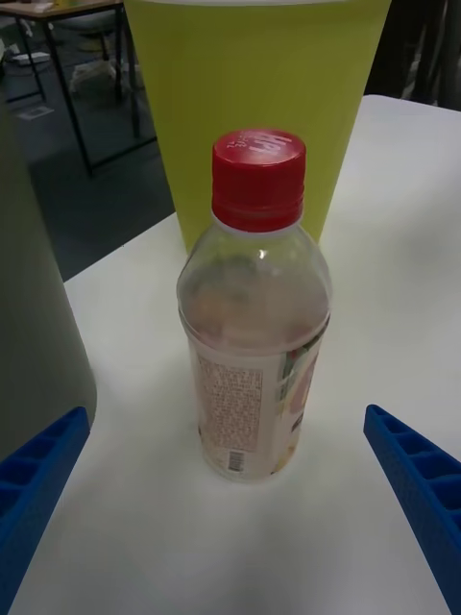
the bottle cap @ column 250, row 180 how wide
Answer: 2.9 centimeters.
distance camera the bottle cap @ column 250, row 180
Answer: 11.4 centimeters.
